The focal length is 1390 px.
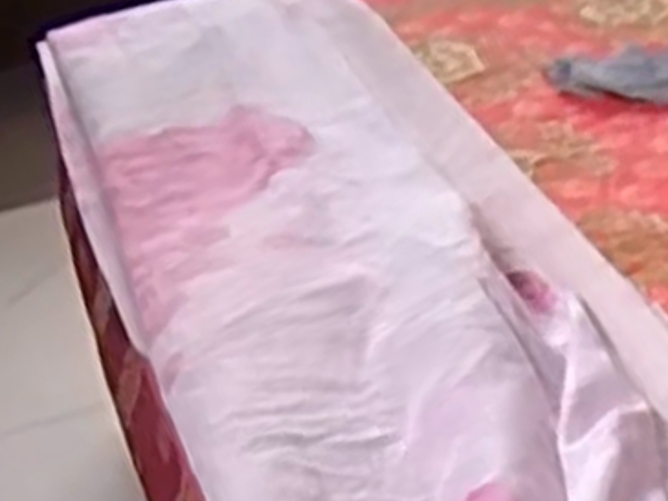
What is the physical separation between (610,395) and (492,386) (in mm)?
64

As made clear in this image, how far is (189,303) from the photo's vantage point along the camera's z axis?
2.993ft

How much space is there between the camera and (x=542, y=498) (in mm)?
676

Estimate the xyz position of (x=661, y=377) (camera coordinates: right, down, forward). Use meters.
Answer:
(0.184, 0.072, 0.774)

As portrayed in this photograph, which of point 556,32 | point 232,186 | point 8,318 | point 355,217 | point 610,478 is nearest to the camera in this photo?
point 610,478

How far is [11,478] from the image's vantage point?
5.366 feet

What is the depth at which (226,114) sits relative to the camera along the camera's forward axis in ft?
3.97

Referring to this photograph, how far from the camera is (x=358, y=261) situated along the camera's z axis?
91.1 cm

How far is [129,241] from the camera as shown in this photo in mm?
1035

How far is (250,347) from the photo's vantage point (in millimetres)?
838

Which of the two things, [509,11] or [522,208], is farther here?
[509,11]

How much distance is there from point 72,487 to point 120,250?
641mm

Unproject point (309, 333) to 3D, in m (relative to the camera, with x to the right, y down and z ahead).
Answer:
(-0.015, 0.050, 0.844)

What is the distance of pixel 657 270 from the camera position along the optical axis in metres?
0.94

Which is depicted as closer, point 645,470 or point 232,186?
point 645,470

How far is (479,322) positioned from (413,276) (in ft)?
0.25

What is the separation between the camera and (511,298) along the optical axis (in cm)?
83.4

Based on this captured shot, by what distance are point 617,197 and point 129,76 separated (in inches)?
20.35

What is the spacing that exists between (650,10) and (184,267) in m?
0.68

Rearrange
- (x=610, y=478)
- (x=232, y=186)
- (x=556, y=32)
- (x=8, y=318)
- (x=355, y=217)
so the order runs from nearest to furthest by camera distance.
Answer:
(x=610, y=478) < (x=355, y=217) < (x=232, y=186) < (x=556, y=32) < (x=8, y=318)

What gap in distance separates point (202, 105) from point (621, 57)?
38.9 cm

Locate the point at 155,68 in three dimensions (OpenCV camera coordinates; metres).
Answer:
(-0.171, -0.175, 1.352)

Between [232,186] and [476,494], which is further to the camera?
[232,186]
